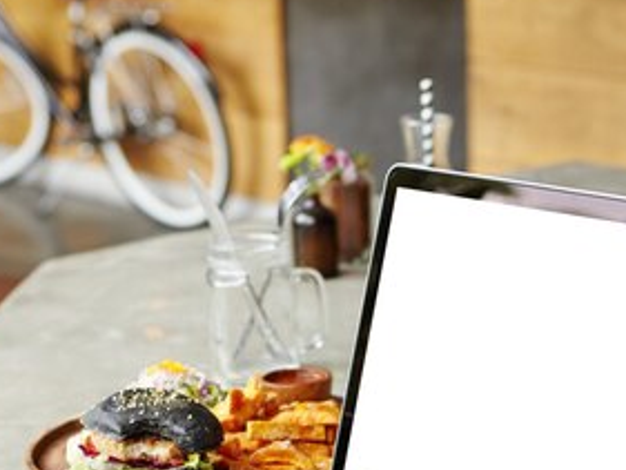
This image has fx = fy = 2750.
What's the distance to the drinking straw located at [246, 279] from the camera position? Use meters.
2.22
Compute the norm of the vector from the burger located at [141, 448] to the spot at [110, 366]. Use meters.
0.37
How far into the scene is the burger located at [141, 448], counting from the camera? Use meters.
1.89
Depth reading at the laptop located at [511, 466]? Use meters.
1.77
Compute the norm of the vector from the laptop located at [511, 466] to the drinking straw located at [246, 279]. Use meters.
0.51
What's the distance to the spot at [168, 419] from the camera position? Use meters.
1.89
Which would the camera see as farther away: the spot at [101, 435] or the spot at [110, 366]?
spot at [110, 366]
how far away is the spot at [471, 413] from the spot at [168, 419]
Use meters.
0.23
